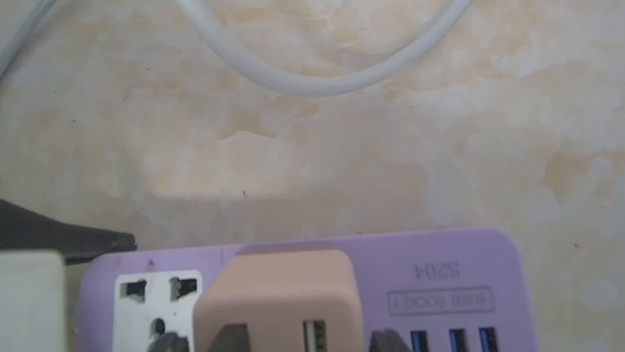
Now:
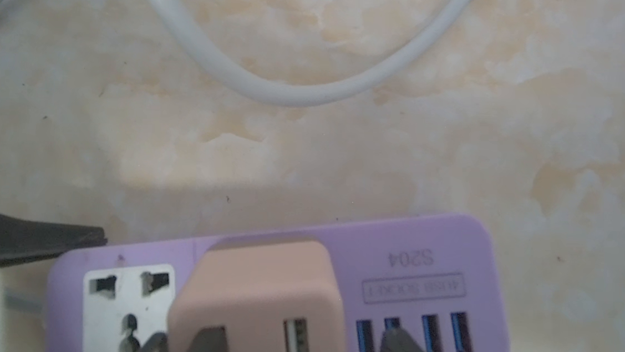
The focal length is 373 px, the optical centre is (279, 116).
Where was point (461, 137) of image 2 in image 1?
[470, 129]
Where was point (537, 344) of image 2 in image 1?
[559, 333]
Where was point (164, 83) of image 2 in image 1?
[184, 86]
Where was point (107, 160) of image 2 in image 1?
[131, 159]
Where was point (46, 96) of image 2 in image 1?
[76, 101]
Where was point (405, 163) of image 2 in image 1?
[416, 155]
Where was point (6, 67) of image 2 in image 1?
[40, 76]
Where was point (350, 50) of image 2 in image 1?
[359, 49]
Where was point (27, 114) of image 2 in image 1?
[58, 119]
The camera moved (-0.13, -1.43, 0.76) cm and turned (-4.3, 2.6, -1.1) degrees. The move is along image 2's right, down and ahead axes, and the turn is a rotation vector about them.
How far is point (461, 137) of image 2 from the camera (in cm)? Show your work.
Same point in image 1: (470, 129)
Lens distortion: small
With the camera's turn undone = (470, 129) rotated by (4.3, -2.6, 1.1) degrees = (449, 104)
Shift in y = 104 - 137 = -33 px
Pixels from centre = 104 - 116 = -12 px
Depth = (focal length * move down - pixels from centre * move ahead) / shift = (373 * (-1.43) - (-12) * 0.76) / (-33) = (-533.39 - (-9.12)) / (-33) = -524.27 / (-33) = 15.9 cm
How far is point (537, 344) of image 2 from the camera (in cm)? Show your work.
Same point in image 1: (559, 333)
Lens distortion: small, but non-square pixels can throw off triangulation
Depth: about 14.4 cm
